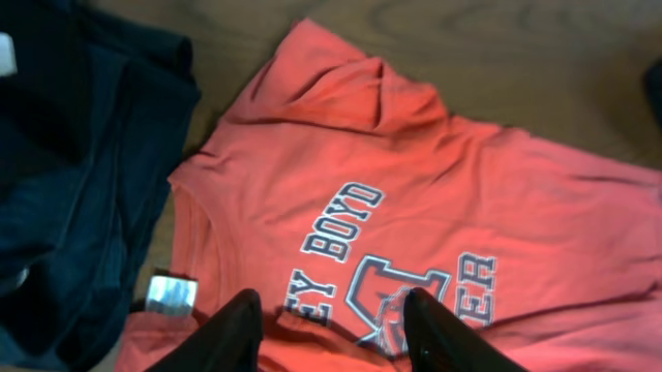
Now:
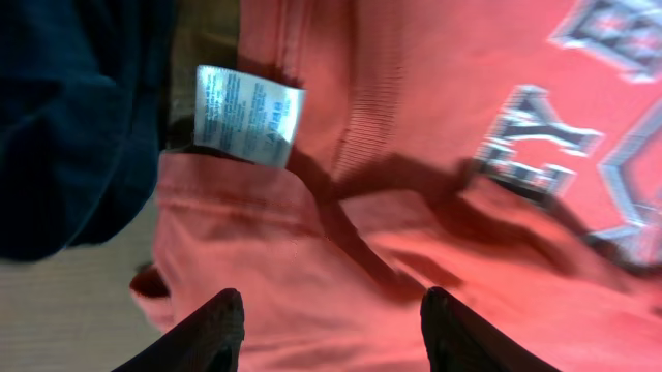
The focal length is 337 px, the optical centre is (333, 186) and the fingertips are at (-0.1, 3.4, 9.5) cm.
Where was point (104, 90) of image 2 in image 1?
[114, 291]
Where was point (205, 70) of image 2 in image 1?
[154, 278]
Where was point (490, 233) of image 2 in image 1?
[293, 338]
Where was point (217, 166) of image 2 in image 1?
[156, 320]
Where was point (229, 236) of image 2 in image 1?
[160, 347]
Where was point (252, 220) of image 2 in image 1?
[173, 337]
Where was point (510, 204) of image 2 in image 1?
[302, 323]
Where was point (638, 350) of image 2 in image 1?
out of view
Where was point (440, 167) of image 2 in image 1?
[267, 311]
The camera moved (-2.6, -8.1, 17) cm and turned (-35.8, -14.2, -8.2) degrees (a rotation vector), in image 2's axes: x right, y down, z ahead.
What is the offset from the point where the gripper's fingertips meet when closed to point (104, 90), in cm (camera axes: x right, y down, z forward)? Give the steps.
Same point in image 1: (114, 291)
Lens distortion: small
With the camera's turn undone = (114, 291) rotated by (35.8, 14.2, 8.2) degrees = (218, 49)
Disparity in x = 218 - 104 = 114 px
Pixels from centre = 218 - 333 = -115 px
Depth = (focal length × move right - pixels from centre × move ahead) / disparity = (337 × (-2.6) - (-115) × 17) / 114 = (-876.2 - (-1955)) / 114 = 1078.8 / 114 = 9.5 cm
Right of the camera = (x - centre x) × depth / focal length = (104 - 333) × 9.5 / 337 = -6.5 cm
Down from the camera = (y - centre y) × depth / focal length = (90 - 186) × 9.5 / 337 = -2.7 cm
Offset = (right, down, depth) - fingertips = (-6.5, -2.7, 9.5) - (-0.1, 3.4, 9.5) = (-6.4, -6.1, 0.0) cm
Between the fingers? no
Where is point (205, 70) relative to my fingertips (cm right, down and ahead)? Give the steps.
Same point in image 1: (154, 278)
Lens distortion: small
With the camera's turn undone = (154, 278) rotated by (35.8, 14.2, 8.2) degrees = (251, 41)
Disparity in x = 251 - 205 = 46 px
Pixels from centre = 251 - 333 = -82 px
Depth = (focal length × move right - pixels from centre × move ahead) / disparity = (337 × (-2.6) - (-82) × 17) / 46 = (-876.2 - (-1394)) / 46 = 517.8 / 46 = 11.3 cm
Right of the camera = (x - centre x) × depth / focal length = (205 - 333) × 11.3 / 337 = -4.3 cm
Down from the camera = (y - centre y) × depth / focal length = (70 - 186) × 11.3 / 337 = -3.9 cm
Offset = (right, down, depth) - fingertips = (-4.3, -3.9, 11.3) - (-0.1, 3.4, 9.5) = (-4.2, -7.3, 1.8) cm
Between the fingers? no
